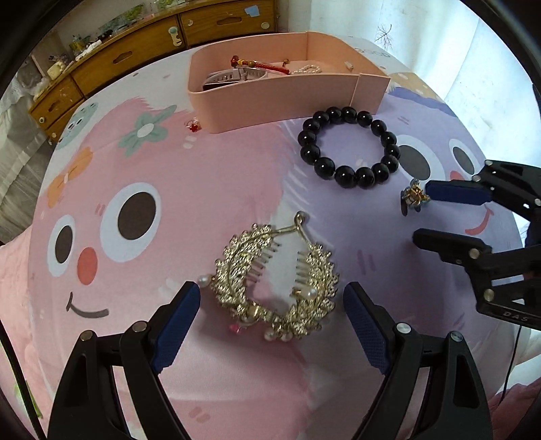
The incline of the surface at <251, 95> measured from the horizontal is 89 deg.
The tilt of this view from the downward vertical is 22 deg.
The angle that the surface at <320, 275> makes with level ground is 9 deg.
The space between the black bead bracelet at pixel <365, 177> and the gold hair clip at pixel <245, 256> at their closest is 2.9 cm.
